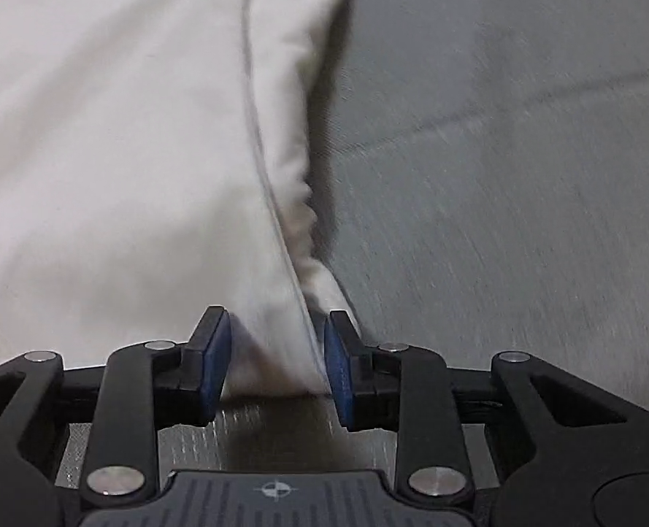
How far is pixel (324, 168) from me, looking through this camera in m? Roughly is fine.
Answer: 0.21 m
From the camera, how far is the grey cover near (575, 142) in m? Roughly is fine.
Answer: 0.20 m
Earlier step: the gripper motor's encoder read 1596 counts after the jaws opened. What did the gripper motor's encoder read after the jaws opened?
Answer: It read 1596 counts.
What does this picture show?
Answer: A black two-fingered gripper with blue pads is positioned around the corner of a cream-coloured piece of fabric lying on a grey surface.
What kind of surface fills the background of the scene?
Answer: A grey, fabric-like surface
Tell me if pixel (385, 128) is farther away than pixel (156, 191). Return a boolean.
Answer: True
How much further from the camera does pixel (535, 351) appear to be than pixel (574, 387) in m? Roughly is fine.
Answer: 0.09 m
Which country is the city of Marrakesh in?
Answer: Marrakesh is in Morocco.
